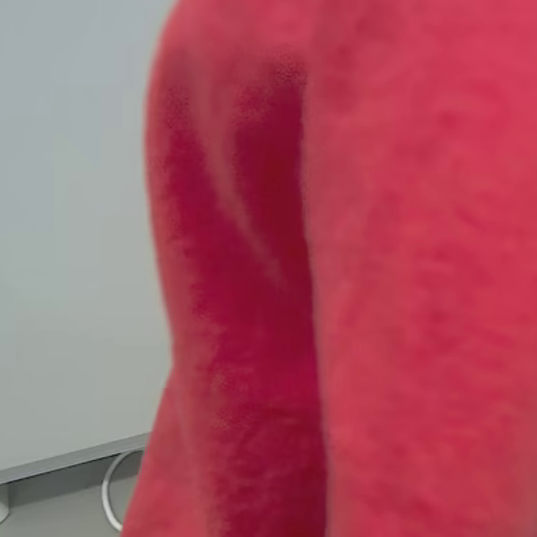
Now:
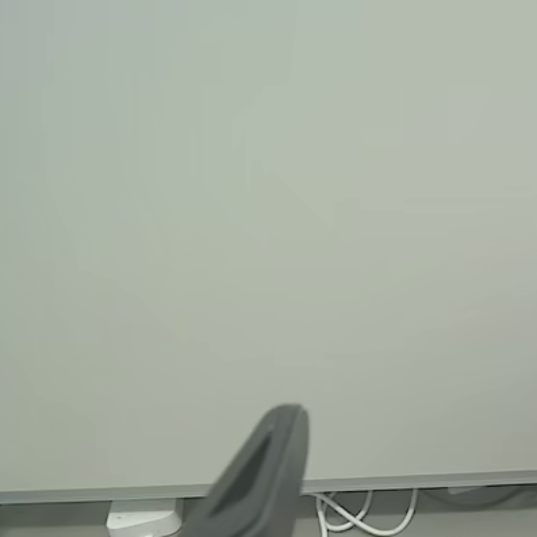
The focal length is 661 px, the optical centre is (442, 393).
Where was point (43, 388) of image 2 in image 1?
out of view
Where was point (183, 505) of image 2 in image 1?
[5, 491]
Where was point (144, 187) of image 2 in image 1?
out of view
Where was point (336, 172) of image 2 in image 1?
[47, 103]
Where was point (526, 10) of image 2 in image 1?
out of view
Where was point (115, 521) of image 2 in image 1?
out of view
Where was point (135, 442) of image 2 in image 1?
out of view
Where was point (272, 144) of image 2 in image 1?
out of view
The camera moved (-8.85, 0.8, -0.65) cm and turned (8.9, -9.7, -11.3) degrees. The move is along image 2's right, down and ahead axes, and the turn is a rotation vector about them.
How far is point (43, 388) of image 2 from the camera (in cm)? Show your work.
In image 1: out of view, so can't triangulate
Depth by eye ≈ 80.0 cm
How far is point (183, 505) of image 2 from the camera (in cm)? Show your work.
In image 1: (5, 491)
Lens distortion: too large to triangulate
Depth by eye ≈ 96.5 cm
